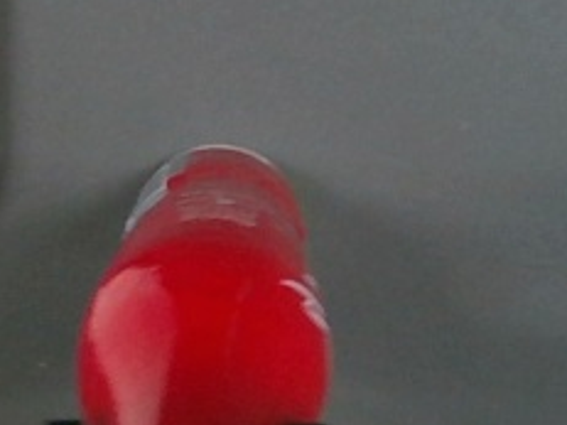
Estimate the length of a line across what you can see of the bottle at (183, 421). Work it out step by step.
Real size: about 3.6 cm
Opposite edges: (83, 421), (292, 423)
Size in the image = sqrt((292 - 83)^2 + (423 - 421)^2) = 209 px
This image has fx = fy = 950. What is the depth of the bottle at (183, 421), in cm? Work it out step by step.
Distance from the camera = focal length * real size / size in the image = 950 * 3.6 / 209 = 16.4 cm
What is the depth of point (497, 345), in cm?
30.2
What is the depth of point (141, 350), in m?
0.162
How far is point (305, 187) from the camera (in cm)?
29.1
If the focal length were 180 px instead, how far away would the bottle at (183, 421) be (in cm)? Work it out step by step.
Distance from the camera = focal length * real size / size in the image = 180 * 3.6 / 209 = 3.1 cm
